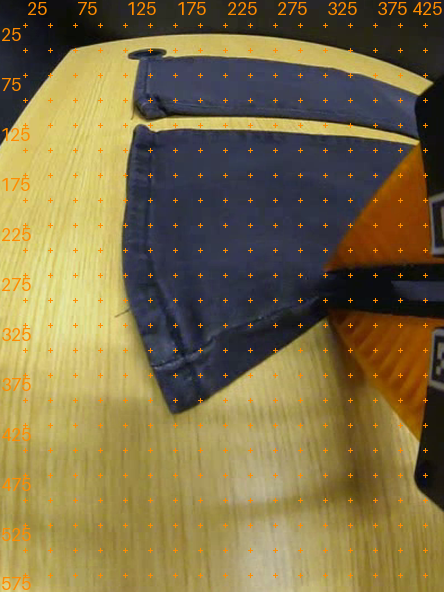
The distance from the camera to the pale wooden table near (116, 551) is 9.2 centimeters.
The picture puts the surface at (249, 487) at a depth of 11.2 centimeters.
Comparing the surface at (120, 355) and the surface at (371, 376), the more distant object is the surface at (120, 355).
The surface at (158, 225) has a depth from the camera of 17.9 centimeters.
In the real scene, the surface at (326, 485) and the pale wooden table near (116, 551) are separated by 8.5 centimeters, point to point.
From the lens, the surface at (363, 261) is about 12.1 centimeters away.
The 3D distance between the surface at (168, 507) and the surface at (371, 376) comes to 9.0 centimeters.
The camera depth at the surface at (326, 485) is 11.3 centimeters.
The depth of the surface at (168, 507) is 10.5 centimeters.
